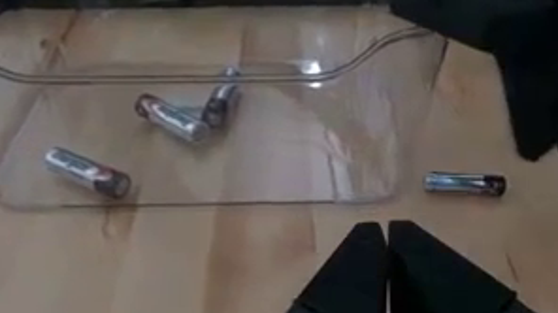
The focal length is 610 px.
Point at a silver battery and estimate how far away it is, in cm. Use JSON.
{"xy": [163, 114], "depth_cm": 27.6}
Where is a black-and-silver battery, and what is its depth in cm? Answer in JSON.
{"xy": [87, 174], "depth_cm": 30.5}
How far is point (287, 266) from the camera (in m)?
0.291
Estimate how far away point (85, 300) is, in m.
0.273
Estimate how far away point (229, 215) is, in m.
0.318
